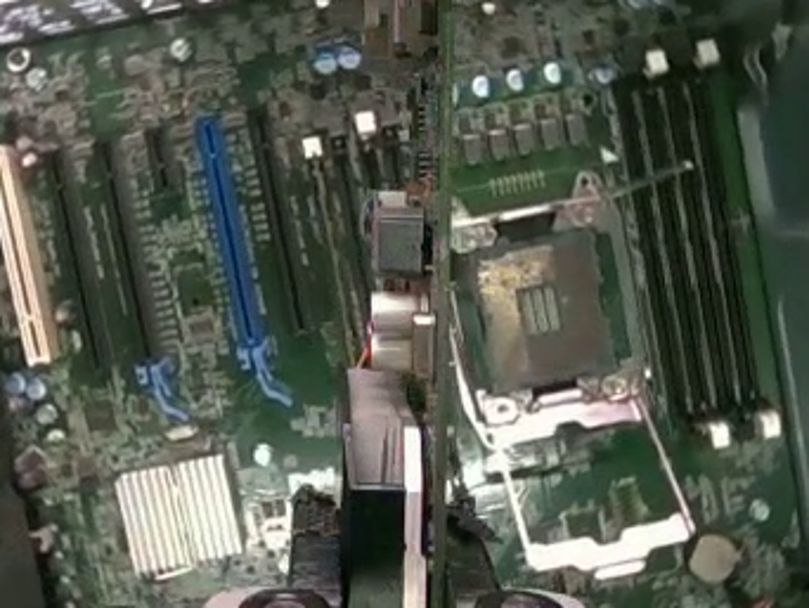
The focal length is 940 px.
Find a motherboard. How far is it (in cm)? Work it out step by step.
Position in the image: (162, 192)
Edges: (10, 430), (748, 217)
Apparent span = sqrt((748 - 10)**2 + (430 - 217)**2) = 768 px
Actual span ~ 30.9 cm
Distance from the camera = focal length * actual span / apparent span = 940 * 30.9 / 768 = 37.8 cm
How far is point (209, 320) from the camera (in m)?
0.373
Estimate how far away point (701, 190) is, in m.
0.371
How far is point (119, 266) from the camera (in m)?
0.364
